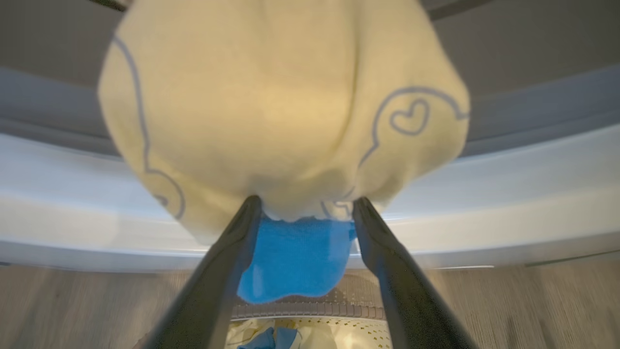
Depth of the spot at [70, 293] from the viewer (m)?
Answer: About 0.314m
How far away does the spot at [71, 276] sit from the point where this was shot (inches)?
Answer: About 12.7in
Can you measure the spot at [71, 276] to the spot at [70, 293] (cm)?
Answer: About 2.3cm
